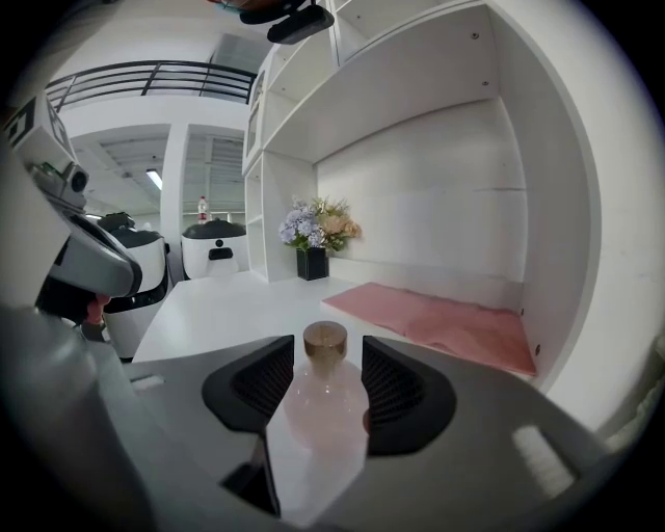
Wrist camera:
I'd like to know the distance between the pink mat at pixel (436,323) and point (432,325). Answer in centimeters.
1.2cm.
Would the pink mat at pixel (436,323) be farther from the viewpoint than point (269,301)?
No.
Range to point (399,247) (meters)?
0.418m.
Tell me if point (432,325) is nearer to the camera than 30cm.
Yes.
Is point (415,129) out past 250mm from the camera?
Yes.
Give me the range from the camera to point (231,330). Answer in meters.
0.252m.
